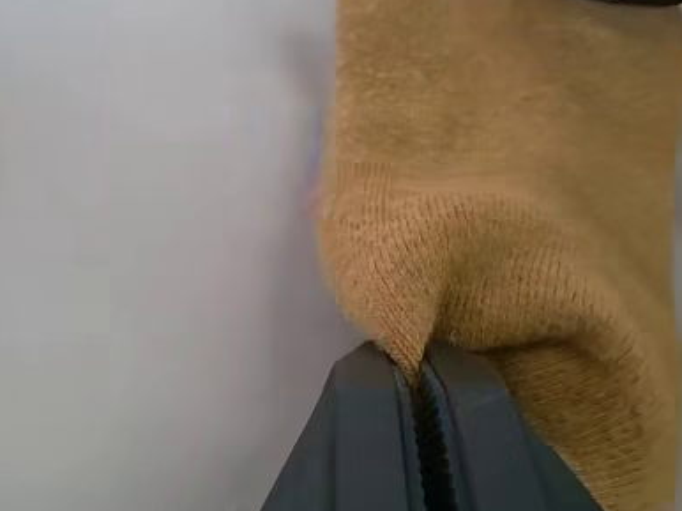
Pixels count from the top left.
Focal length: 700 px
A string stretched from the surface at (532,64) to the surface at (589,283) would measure 7.2 cm.
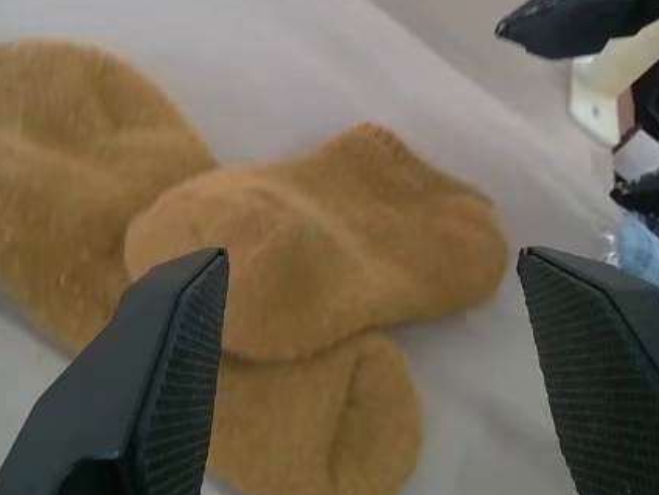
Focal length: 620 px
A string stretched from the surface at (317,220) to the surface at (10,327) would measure 9.1 cm.
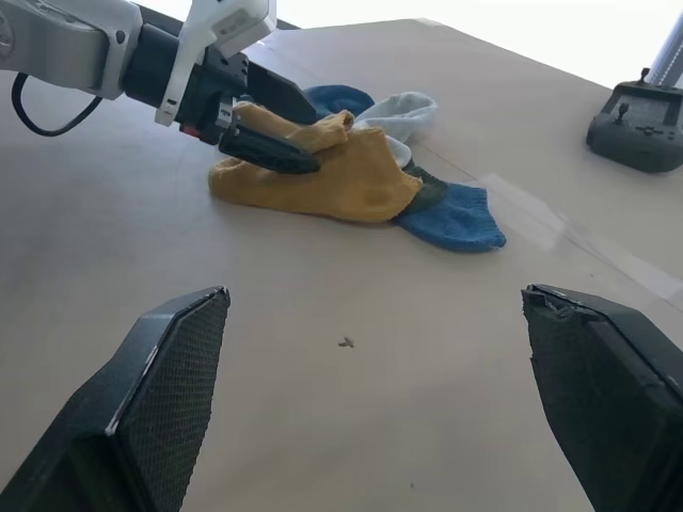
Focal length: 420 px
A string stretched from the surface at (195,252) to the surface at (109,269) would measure 5.5 cm.
